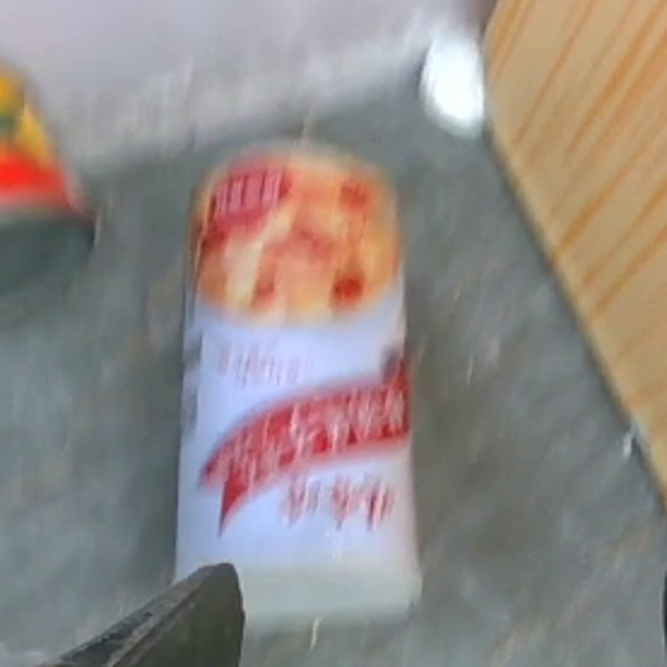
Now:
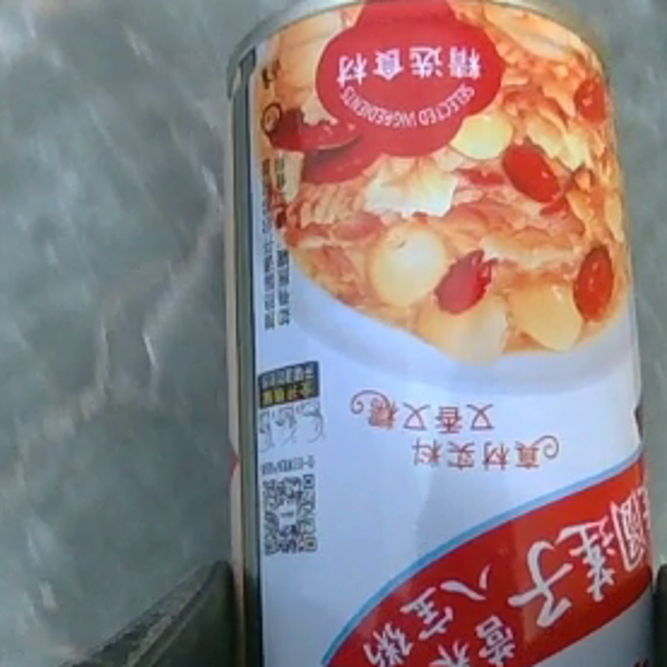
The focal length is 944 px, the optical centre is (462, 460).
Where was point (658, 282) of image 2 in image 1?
[554, 473]
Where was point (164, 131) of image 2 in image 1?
hidden
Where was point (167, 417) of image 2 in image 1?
hidden
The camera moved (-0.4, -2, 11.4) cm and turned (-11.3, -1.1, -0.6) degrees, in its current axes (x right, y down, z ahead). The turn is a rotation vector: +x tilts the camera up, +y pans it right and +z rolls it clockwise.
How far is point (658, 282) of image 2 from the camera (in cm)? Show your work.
Match in image 1: (554, 473)
Lens distortion: small
Without the rotation = (554, 473) rotated by (11.3, 1.1, 0.6) degrees = (575, 286)
Disparity in x = 575 - 658 = -83 px
Pixels from centre = 575 - 462 = 113 px
Depth = (focal length · move right - pixels from centre · move ahead) / disparity = (944 · (-0.4) - 113 · 11.4) / (-83) = (-377.6 - 1288.2) / (-83) = -1665.8 / (-83) = 20.1 cm
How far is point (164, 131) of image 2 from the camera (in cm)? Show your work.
Match in image 1: hidden, so can't triangulate
Estimated depth ≈ 18.0 cm
